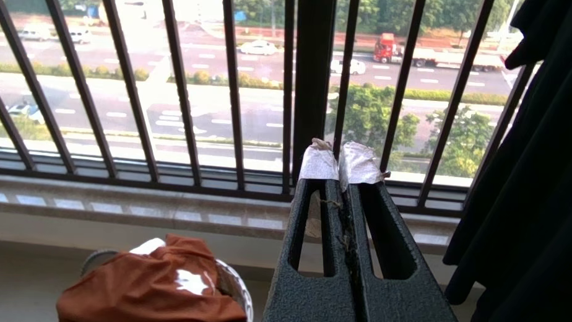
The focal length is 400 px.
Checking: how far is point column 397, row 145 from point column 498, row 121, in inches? ~9.5 inches
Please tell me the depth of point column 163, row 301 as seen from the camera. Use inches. About 30.2 inches from the camera.
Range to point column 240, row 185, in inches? Looks like 45.1 inches.
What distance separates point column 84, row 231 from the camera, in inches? Roughly 49.3 inches from the viewpoint.
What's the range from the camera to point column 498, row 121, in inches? Maybe 37.1 inches.
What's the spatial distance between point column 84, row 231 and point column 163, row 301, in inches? Approximately 24.3 inches.
